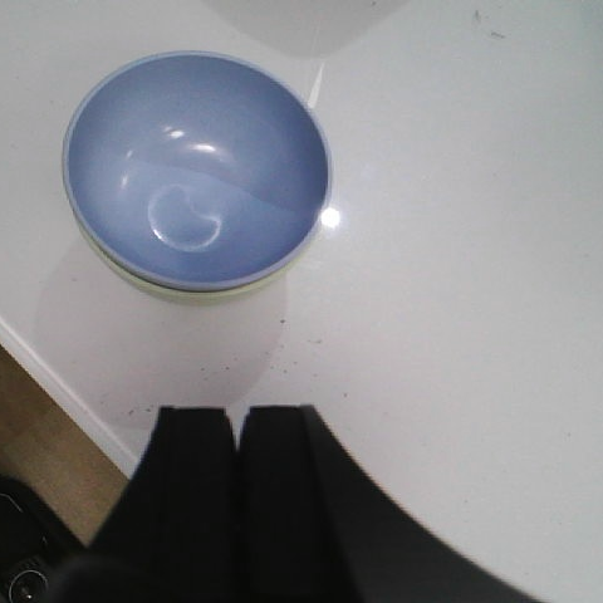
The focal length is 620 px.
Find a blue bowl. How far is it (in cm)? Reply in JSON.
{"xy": [197, 168], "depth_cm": 37.1}
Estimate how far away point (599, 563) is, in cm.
31.2
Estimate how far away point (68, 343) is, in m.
0.345
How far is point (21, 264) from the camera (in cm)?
36.3
